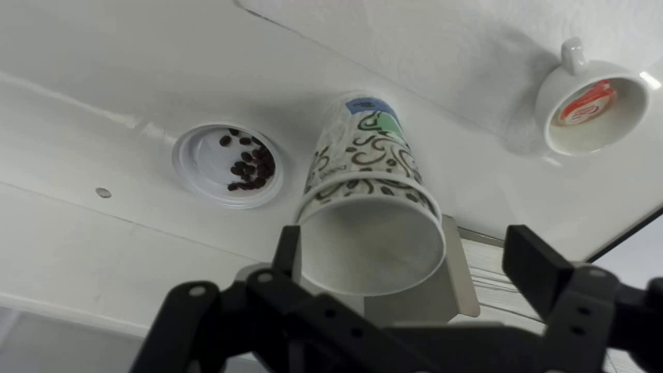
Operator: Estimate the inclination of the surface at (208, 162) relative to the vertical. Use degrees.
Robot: 88
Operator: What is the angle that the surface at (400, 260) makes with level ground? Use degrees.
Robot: 39
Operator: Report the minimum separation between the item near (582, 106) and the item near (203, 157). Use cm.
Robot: 19
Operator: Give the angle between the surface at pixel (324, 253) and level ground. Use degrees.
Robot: 55
